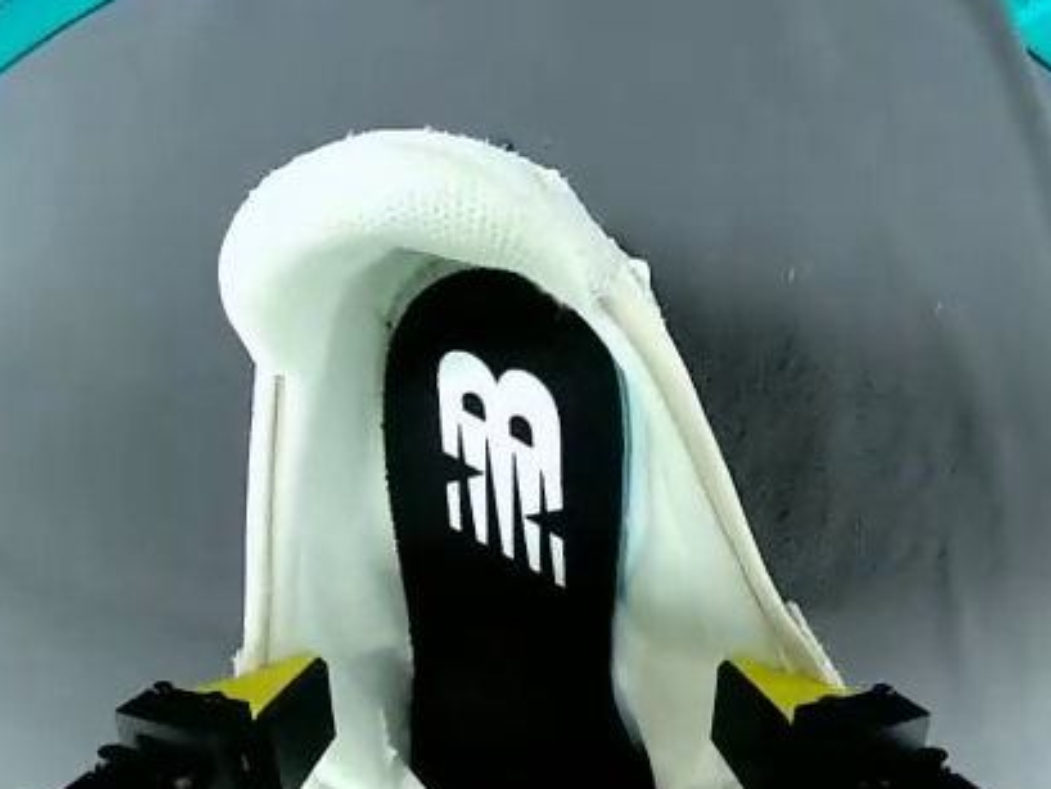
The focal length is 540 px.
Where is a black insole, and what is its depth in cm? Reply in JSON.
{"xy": [504, 438], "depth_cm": 12.4}
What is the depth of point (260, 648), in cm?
9.7
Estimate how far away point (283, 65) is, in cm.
14.2
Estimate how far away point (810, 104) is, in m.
0.139
